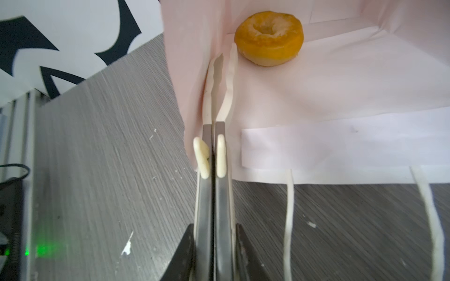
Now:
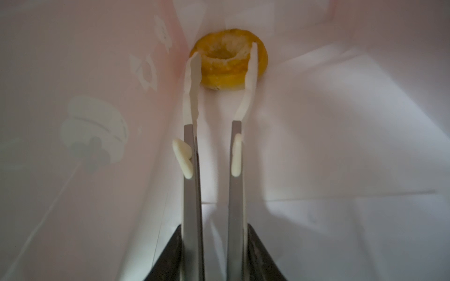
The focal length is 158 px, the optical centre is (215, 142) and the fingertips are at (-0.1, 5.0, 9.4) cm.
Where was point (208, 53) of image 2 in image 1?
[258, 26]
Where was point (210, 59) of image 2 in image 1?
[257, 31]
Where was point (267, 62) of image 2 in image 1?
[303, 41]
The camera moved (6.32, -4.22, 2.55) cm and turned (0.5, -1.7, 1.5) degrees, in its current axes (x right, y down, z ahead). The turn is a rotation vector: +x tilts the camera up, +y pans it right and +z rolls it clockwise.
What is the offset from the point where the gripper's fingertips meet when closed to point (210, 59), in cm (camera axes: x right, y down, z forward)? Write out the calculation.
Match in image 1: (257, 31)
Lens distortion: small
Corrected for the turn = (257, 31) rotated by (-0.5, 1.7, -1.5) degrees = (259, 31)
Shift in x = 259 - 210 = 49 px
Pixels from centre = 259 - 215 = 44 px
Depth = (focal length · move right - pixels from centre · move ahead) / shift = (158 · 6.32 - 44 · 2.55) / 49 = (998.56 - 112.2) / 49 = 886.36 / 49 = 18.1 cm
Right of the camera ≈ -0.6 cm
Down from the camera ≈ -8.9 cm
From the fingertips = (right, down, depth) - fingertips = (-0.6, -8.9, 18.1) - (-0.1, 5.0, 9.4) = (-0.5, -13.9, 8.7) cm
Between the fingers? no
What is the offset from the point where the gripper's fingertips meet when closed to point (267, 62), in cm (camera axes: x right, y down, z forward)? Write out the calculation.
Match in image 1: (303, 41)
Lens distortion: small
Corrected for the turn = (303, 41) rotated by (-0.5, 1.7, -1.5) degrees = (306, 39)
Shift in x = 306 - 267 = 39 px
Pixels from centre = 306 - 215 = 91 px
Depth = (focal length · move right - pixels from centre · move ahead) / shift = (158 · 6.32 - 91 · 2.55) / 39 = (998.56 - 232.05) / 39 = 766.51 / 39 = 19.7 cm
Right of the camera ≈ 6.6 cm
Down from the camera ≈ -9.3 cm
From the fingertips = (right, down, depth) - fingertips = (6.6, -9.3, 19.7) - (-0.1, 5.0, 9.4) = (6.7, -14.3, 10.3) cm
Between the fingers? no
